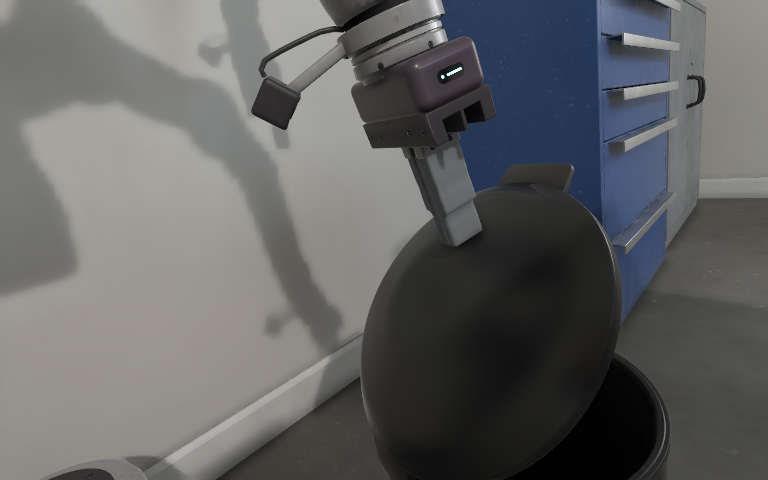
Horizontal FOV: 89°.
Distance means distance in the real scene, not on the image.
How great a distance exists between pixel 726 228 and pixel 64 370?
215.3 centimetres

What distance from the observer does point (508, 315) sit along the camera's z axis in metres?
0.247

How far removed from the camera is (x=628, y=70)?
37.09 inches

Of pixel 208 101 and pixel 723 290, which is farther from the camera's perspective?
pixel 723 290

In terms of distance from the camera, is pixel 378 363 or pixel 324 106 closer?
pixel 378 363

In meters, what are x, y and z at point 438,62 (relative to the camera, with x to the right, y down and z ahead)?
(0.030, -0.099, 0.218)

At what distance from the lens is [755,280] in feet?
3.806

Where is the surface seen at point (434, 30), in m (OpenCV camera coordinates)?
(0.030, -0.126, 0.236)

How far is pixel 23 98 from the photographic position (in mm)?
550

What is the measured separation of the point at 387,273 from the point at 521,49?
0.744 meters

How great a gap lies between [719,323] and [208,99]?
1.291 meters

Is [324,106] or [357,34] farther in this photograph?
[324,106]

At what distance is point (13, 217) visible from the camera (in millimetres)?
551

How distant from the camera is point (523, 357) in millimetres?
230

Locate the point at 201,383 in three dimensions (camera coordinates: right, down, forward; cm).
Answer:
(-35.1, 27.6, 75.1)

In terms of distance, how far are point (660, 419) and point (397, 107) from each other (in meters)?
0.309

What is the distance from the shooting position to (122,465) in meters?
0.501

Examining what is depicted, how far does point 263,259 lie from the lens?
0.824 m

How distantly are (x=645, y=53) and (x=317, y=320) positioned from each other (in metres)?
1.103

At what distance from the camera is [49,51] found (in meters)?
0.565

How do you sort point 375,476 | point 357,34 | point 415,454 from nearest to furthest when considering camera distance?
point 357,34 → point 415,454 → point 375,476

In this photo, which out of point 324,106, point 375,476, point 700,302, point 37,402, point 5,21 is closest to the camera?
point 5,21

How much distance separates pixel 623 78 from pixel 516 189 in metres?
0.825
